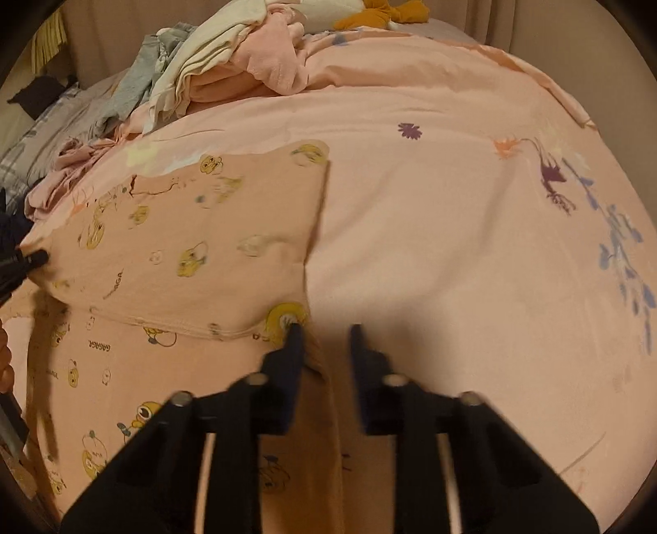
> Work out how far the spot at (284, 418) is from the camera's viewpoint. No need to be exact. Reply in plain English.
The distance from the camera to the spot at (284, 418) is 71 mm.
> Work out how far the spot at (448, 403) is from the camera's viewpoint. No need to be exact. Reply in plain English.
The distance from the camera to the spot at (448, 403) is 73 mm.
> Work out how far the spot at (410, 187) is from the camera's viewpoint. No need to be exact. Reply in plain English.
The distance from the camera to the spot at (410, 187) is 181 mm.
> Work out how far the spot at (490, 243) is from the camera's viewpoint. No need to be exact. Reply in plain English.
The distance from the camera to the spot at (490, 243) is 150 mm.
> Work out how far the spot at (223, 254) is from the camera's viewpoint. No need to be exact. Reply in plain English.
The distance from the camera to the spot at (223, 254) is 159 mm.
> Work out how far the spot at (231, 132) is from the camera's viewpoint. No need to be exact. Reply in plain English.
The distance from the camera to the spot at (231, 132) is 247 mm.
